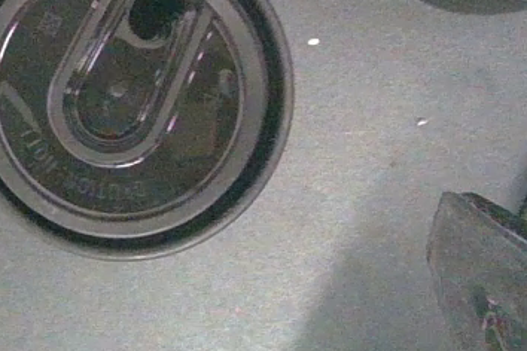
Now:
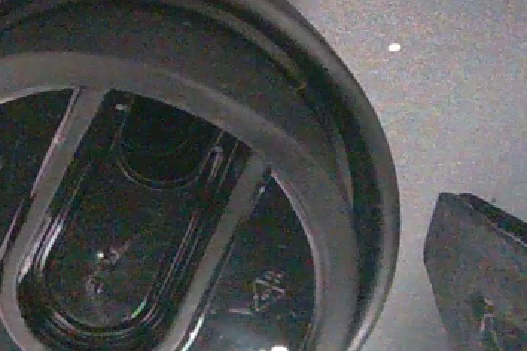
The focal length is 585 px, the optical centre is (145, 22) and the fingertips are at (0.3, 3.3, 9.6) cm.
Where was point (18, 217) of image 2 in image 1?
[68, 53]
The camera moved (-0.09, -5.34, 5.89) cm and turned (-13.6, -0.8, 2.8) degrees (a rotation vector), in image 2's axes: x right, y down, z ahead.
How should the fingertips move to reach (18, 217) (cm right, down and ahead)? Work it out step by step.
Same point in image 1: (68, 53)
Lens distortion: small
Corrected for the turn = (68, 53) rotated by (13.6, 0.8, -2.8) degrees = (73, -83)
Parallax in y = -83 - 217 = -300 px
Pixels from centre = -83 - 22 = -105 px
Depth = (focal length * move down - pixels from centre * move ahead) / parallax = (585 * (-5.34) - (-105) * 5.89) / (-300) = (-3123.9 - (-618.45)) / (-300) = -2505.45 / (-300) = 8.4 cm
Right of the camera = (x - centre x) * depth / focal length = (18 - 145) * 8.4 / 585 = -1.8 cm
Down from the camera = (y - centre y) * depth / focal length = (217 - 22) * 8.4 / 585 = 2.8 cm
Offset = (right, down, depth) - fingertips = (-1.8, 2.8, 8.4) - (0.3, 3.3, 9.6) = (-2.1, -0.5, -1.2) cm
Would the fingertips close on that exact spot? maybe
